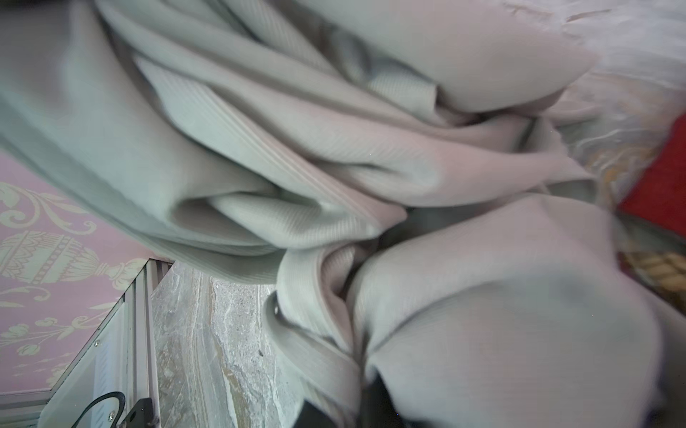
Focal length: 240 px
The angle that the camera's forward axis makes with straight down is 40 deg.
